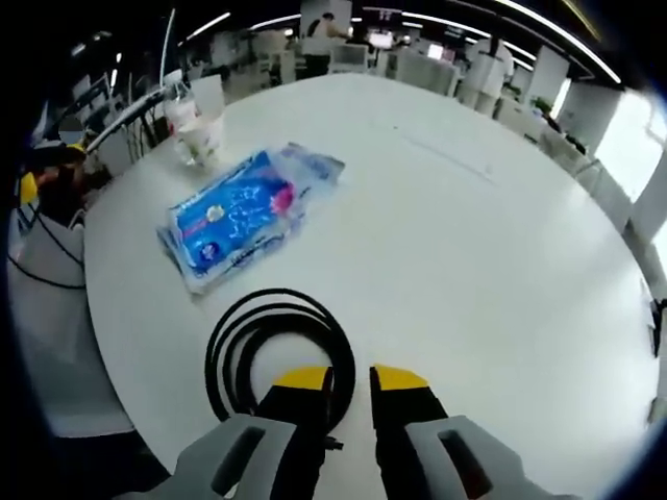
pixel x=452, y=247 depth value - 21.9 cm
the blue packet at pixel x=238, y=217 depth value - 20.2 cm
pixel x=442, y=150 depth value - 34.3 cm
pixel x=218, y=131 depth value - 23.3 cm
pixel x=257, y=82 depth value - 290.4 cm
